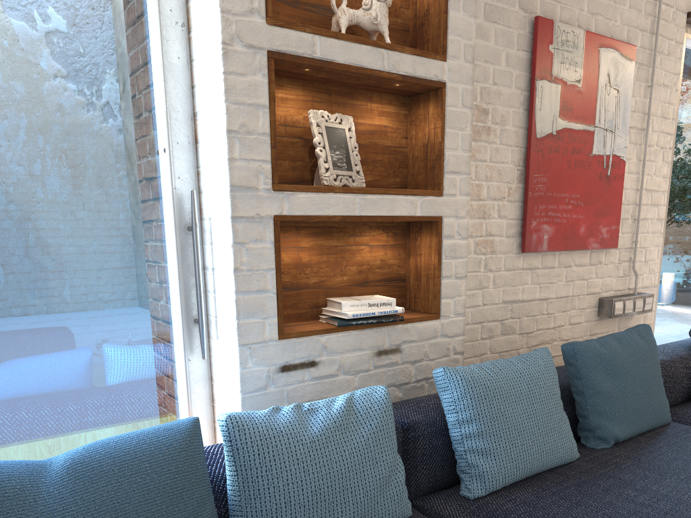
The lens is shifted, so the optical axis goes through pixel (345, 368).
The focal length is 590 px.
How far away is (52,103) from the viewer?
1.58 m

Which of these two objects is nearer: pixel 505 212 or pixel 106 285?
pixel 106 285

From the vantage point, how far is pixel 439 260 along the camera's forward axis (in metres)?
2.14

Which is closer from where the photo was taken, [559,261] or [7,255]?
[7,255]

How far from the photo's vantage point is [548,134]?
8.41 feet

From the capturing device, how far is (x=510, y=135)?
8.12 feet

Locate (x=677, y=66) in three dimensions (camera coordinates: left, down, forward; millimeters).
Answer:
(-1754, -1595, 3104)

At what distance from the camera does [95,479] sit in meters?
1.20

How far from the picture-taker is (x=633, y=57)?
2.82m

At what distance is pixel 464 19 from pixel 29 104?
55.3 inches

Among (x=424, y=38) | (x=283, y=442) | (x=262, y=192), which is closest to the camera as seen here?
(x=283, y=442)

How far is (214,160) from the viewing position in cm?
168

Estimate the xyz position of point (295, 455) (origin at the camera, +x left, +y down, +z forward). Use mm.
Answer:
(122, 214, 1443)

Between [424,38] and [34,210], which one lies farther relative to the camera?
[424,38]

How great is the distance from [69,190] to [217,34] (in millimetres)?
587

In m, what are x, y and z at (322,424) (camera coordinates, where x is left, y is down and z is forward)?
(0.06, 0.14, 1.52)

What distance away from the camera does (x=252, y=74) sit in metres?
1.61

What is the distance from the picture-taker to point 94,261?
1.72 meters

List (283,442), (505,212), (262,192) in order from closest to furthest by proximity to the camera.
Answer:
(283,442) → (262,192) → (505,212)

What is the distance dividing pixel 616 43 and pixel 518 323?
4.50 ft

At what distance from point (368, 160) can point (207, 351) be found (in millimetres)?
885

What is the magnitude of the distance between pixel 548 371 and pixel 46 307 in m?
1.58

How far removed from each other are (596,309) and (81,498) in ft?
8.87
